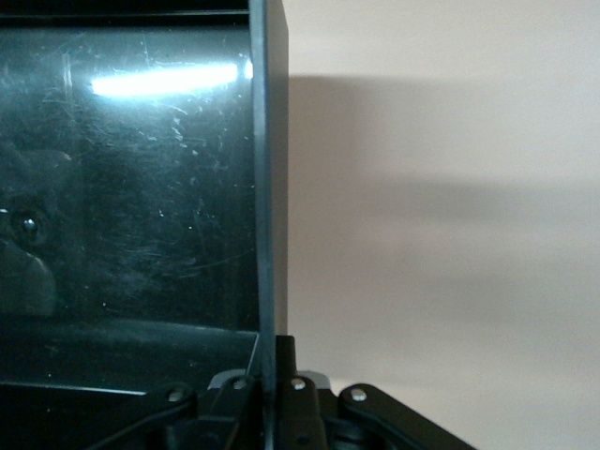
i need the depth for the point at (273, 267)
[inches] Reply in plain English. The point at (273, 267) appears at a camera distance of 4 inches.
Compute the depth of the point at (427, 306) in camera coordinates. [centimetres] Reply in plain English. Measured from the camera, the point at (427, 306) is 31 centimetres away.
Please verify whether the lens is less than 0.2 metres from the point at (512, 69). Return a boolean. False
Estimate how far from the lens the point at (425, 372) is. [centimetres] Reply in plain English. From the lens, the point at (425, 372) is about 32 centimetres away.
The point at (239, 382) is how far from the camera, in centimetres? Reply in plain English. The point at (239, 382) has a depth from the camera of 12 centimetres.
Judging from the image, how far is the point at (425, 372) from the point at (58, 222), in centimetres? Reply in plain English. The distance separating the point at (425, 372) and the point at (58, 222) is roughly 30 centimetres.
